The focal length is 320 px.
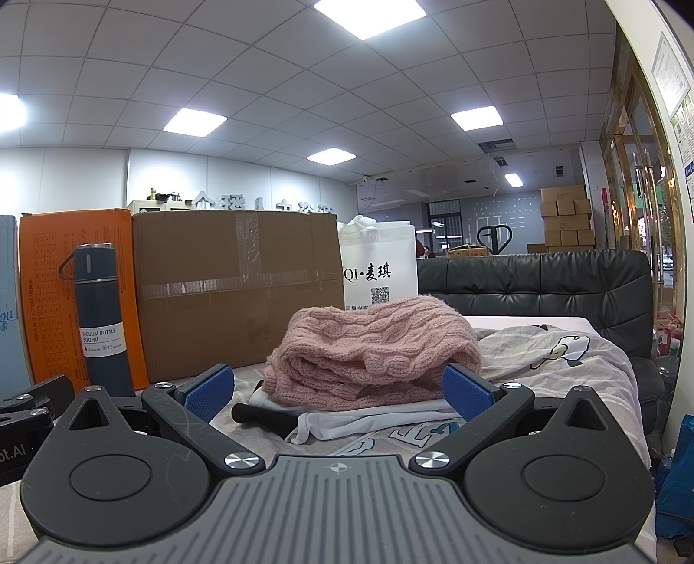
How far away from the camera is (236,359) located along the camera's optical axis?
0.55 m

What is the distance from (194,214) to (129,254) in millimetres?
130

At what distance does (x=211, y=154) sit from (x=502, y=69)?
3.73 meters

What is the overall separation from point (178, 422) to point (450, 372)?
0.334 ft

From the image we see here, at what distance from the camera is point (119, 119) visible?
2412mm

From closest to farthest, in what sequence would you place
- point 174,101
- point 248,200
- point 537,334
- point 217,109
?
point 537,334 < point 174,101 < point 217,109 < point 248,200

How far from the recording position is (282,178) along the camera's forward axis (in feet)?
16.24

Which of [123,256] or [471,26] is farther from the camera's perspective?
[471,26]

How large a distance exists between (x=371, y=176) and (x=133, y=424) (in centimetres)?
602.2

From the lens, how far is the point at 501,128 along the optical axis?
11.316ft

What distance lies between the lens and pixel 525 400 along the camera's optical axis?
7.6 centimetres

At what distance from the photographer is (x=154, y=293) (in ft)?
1.50

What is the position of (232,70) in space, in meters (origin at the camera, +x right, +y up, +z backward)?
(-0.904, 1.847, -2.156)

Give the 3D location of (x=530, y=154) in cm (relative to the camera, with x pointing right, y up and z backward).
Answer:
(301.0, 212.0, -412.2)

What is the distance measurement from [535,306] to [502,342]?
4.092 feet

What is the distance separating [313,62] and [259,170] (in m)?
2.60

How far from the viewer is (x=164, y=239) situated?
468mm

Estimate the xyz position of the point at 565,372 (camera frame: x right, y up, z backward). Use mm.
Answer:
(262, -96, -299)

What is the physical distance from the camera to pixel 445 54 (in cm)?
206.9

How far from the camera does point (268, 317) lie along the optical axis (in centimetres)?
59.1

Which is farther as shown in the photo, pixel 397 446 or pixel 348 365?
pixel 348 365

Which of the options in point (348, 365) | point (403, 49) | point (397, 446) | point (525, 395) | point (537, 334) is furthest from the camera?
point (403, 49)

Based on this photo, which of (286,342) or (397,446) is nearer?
(397,446)
